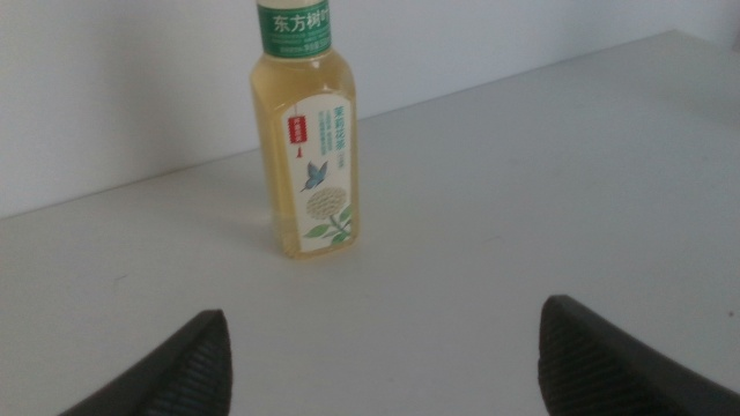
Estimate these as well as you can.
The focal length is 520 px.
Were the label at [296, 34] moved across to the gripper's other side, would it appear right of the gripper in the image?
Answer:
Yes
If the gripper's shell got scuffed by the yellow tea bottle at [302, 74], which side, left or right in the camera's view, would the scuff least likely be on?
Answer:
Right
